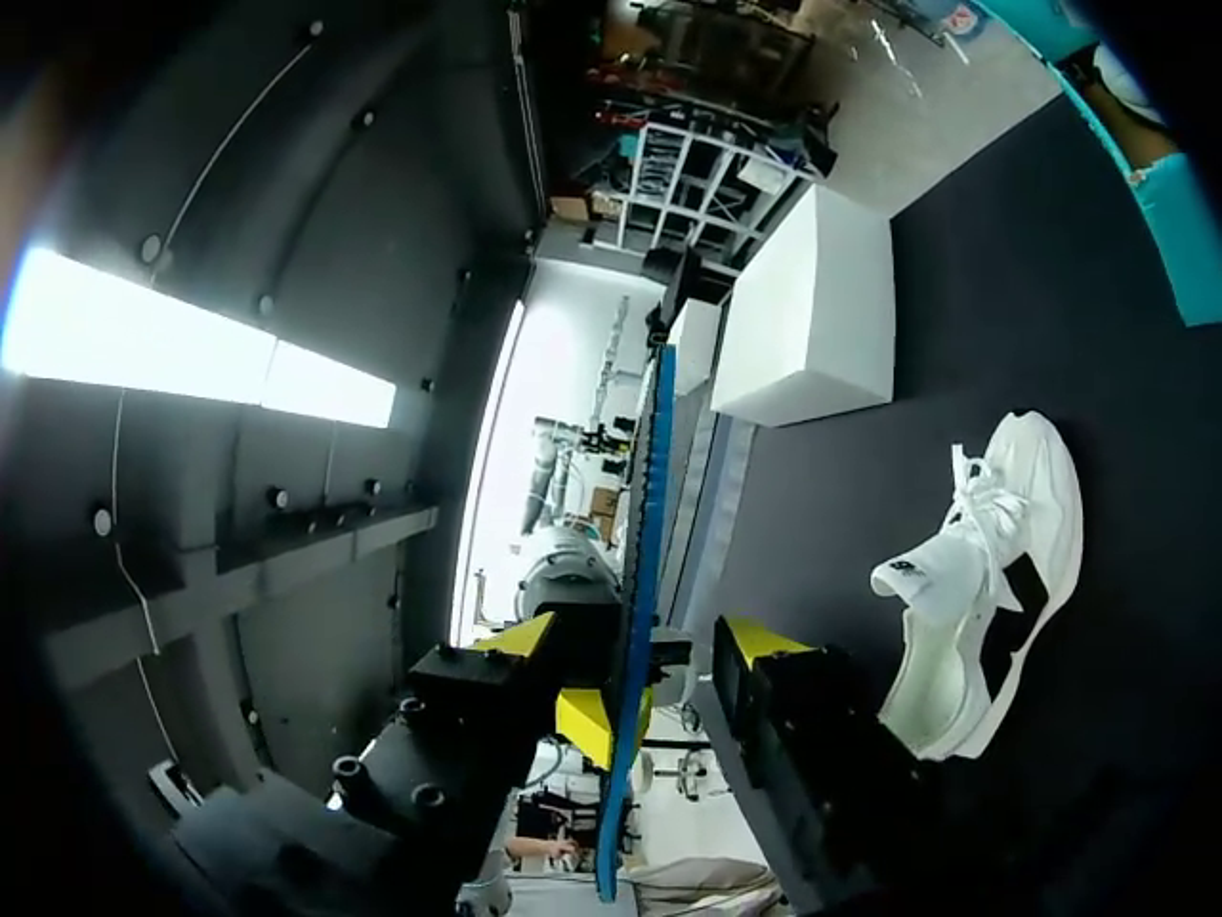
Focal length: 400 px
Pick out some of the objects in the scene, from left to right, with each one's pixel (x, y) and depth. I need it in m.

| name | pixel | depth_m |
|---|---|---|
| cardboard box | [573, 209] | 4.032 |
| cardboard box | [604, 501] | 4.486 |
| cardboard box | [604, 205] | 3.825 |
| white metal rack | [665, 201] | 3.252 |
| white box | [694, 333] | 1.506 |
| white box | [810, 335] | 0.416 |

